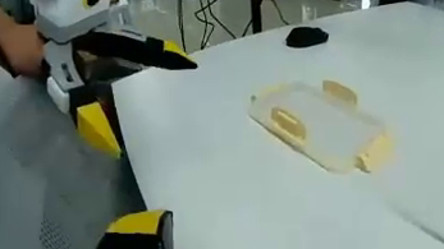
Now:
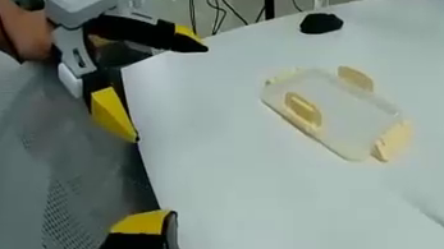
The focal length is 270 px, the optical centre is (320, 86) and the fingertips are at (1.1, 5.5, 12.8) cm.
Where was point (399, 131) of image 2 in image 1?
[383, 142]
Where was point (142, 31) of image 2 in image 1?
[131, 48]
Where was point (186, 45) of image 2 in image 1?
[174, 62]
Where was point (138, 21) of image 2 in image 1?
[128, 37]
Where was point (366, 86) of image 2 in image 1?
[350, 99]
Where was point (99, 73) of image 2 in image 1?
[86, 88]
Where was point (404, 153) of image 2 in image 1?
[388, 164]
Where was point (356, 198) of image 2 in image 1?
[341, 209]
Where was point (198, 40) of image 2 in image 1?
[187, 56]
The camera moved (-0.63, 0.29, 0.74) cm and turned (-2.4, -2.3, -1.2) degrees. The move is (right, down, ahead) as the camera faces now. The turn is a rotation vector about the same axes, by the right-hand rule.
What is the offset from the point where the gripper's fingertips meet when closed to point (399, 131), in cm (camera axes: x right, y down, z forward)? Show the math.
Same point in image 1: (383, 142)
Lens distortion: small
Corrected for the turn = (383, 142) rotated by (2.4, 2.3, 1.2) degrees = (393, 132)
Shift in x = 393 - 399 = -6 px, too small to triangulate
Depth by eye ≈ 29.9 cm
Right of the camera ≈ 9.2 cm
Down from the camera ≈ 5.2 cm
Offset = (right, down, depth) - fingertips = (9.2, 5.2, 29.9) - (1.1, 5.5, 12.8) = (8.1, -0.3, 17.1) cm
Between the fingers? no
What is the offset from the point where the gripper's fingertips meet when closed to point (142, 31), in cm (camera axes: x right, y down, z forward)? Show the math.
Same point in image 1: (131, 48)
Lens distortion: too large to triangulate
Depth by eye ≈ 22.9 cm
Right of the camera ≈ -18.2 cm
Down from the camera ≈ -5.7 cm
Offset = (right, down, depth) - fingertips = (-18.2, -5.7, 22.9) - (1.1, 5.5, 12.8) = (-19.3, -11.2, 10.1) cm
Between the fingers? no
